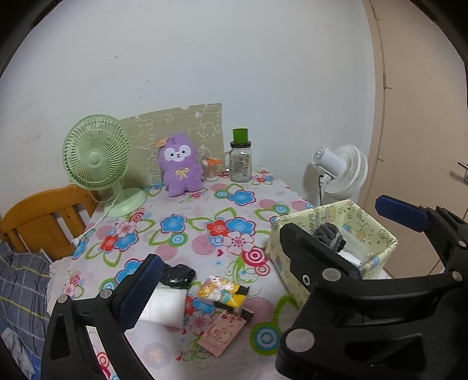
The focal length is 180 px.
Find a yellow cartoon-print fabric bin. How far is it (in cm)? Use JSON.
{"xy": [345, 214], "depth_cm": 34.9}
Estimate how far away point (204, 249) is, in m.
0.377
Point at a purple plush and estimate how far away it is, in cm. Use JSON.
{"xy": [179, 165], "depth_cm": 55.9}
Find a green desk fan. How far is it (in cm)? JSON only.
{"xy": [96, 147], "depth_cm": 34.0}
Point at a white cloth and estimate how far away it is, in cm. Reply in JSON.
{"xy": [164, 307], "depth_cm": 23.5}
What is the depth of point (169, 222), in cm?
46.2
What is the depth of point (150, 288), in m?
0.090
